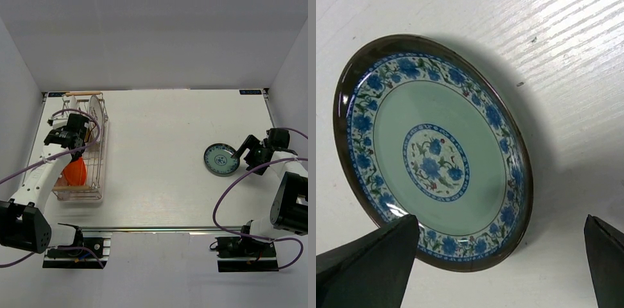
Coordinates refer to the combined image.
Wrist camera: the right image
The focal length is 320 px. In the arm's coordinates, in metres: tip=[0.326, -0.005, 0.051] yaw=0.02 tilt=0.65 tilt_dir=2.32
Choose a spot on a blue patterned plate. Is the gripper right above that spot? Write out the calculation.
Blue patterned plate: pixel (430, 152)
Going straight down, the gripper lands at: (527, 198)
Error right in the picture ≈ -0.073 m
Error up in the picture ≈ 0.013 m
Picture right, in the arm's axes = (cos(yaw), sin(yaw)) = (cos(0.02), sin(0.02)) = (1.000, 0.020)
Picture up, in the arm's axes = (-sin(yaw), cos(yaw)) = (-0.020, 1.000)
Move = error right × picture right + error up × picture up = -0.073 × (1.000, 0.020) + 0.013 × (-0.020, 1.000) = (-0.073, 0.012) m
New position = tip + move = (0.326, -0.005) + (-0.073, 0.012) = (0.253, 0.007) m
Length of the move = √((-0.073)² + 0.012²) = 0.074 m
Lined up (within 0.02 m)? 0.074 ≥ 0.02, so no
